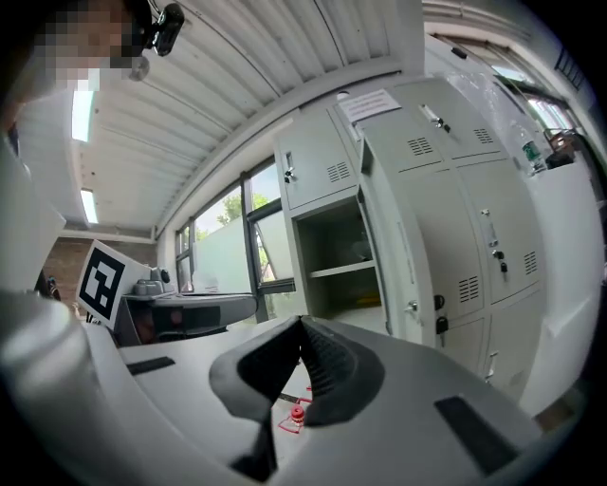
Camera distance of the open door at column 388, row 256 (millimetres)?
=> 252 millimetres
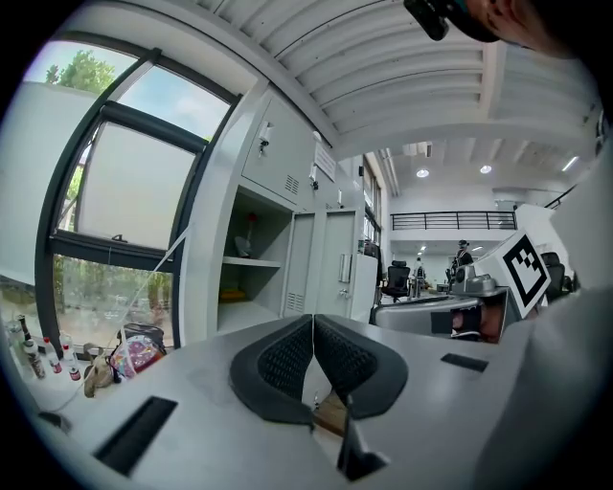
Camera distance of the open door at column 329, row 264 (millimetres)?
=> 472 millimetres
